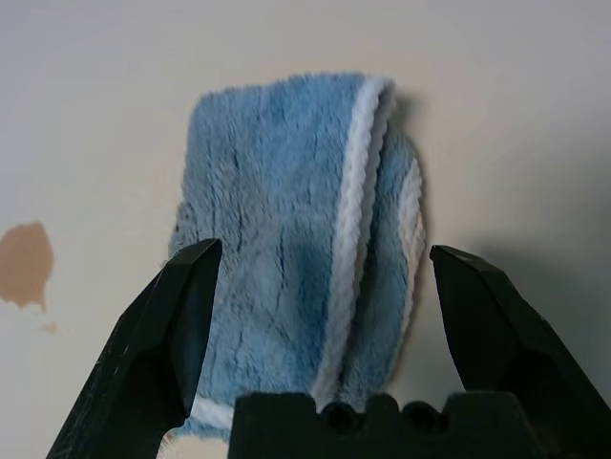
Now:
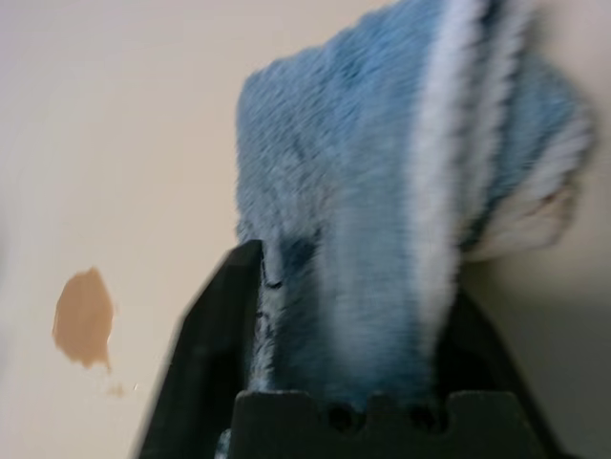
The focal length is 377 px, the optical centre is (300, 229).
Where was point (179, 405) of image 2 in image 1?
on the gripper
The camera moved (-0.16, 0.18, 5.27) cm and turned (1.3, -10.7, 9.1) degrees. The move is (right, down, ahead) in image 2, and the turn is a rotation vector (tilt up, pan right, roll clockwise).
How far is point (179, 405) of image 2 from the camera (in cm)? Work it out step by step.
Same point in image 1: it moves with the camera, so can't triangulate
Depth by eye ≈ 6.4 cm
